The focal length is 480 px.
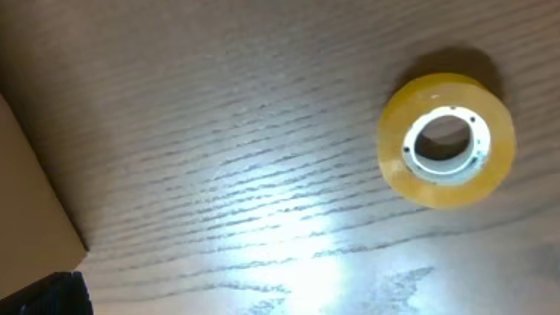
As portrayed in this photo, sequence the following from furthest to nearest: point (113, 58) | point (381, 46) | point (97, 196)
1. point (97, 196)
2. point (113, 58)
3. point (381, 46)

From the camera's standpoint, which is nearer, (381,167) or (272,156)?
(381,167)

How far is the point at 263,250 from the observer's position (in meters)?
0.24

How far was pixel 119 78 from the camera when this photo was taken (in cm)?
22.3

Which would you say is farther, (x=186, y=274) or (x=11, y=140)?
(x=186, y=274)

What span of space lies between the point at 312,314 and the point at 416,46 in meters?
0.14

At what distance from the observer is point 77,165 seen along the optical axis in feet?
0.80

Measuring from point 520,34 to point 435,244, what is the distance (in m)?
0.10

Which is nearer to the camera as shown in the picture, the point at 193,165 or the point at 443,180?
the point at 443,180

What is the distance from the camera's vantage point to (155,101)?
0.736 ft

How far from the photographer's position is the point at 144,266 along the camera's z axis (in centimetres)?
25.9

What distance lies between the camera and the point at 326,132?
217 millimetres

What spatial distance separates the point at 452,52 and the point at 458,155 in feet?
0.15

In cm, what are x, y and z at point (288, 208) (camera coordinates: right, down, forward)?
(0.5, 2.4, 23.4)

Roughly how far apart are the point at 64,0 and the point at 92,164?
0.252ft

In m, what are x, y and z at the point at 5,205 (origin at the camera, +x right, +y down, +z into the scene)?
(-0.118, 0.020, 0.217)

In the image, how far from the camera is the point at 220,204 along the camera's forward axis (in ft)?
0.78

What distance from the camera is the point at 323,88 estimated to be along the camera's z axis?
21.0cm

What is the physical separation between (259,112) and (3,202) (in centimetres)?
11.7

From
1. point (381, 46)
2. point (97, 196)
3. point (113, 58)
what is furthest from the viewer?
point (97, 196)

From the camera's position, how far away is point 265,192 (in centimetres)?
23.2

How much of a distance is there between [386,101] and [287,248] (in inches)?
3.48

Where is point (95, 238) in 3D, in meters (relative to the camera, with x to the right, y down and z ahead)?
(-0.094, 0.041, 0.257)
